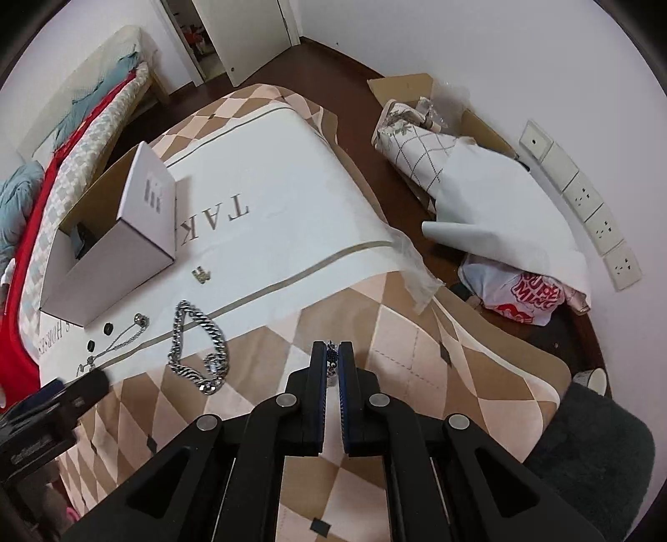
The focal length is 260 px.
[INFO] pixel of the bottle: Not in view
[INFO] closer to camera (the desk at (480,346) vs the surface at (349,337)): The surface at (349,337)
